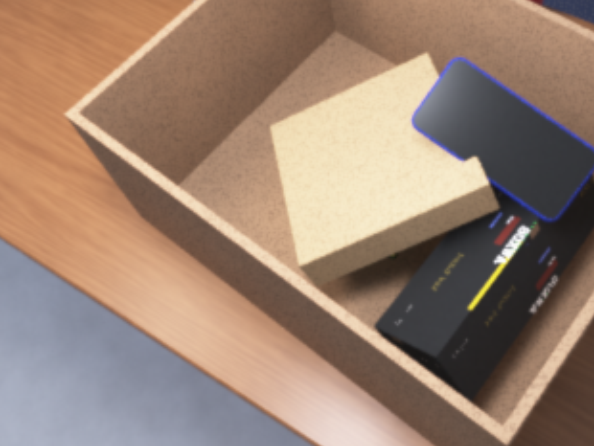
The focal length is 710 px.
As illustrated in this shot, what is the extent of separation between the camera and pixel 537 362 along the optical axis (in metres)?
0.585

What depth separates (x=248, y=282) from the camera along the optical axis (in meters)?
0.580

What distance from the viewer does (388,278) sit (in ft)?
2.101

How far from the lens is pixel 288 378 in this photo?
61.7 cm

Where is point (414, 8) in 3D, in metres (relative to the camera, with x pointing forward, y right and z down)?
(0.651, 0.110, -0.201)

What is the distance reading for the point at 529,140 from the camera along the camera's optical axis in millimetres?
538

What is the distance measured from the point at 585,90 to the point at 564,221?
0.112 m

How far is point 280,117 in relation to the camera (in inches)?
29.14

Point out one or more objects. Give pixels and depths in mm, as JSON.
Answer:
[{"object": "phone", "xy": [506, 138], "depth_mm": 542}, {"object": "box", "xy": [372, 175], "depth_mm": 584}]

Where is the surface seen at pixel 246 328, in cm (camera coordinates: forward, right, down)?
(64.4, -4.4, 9.3)

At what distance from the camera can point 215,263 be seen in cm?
61.9

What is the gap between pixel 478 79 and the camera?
1.785 ft
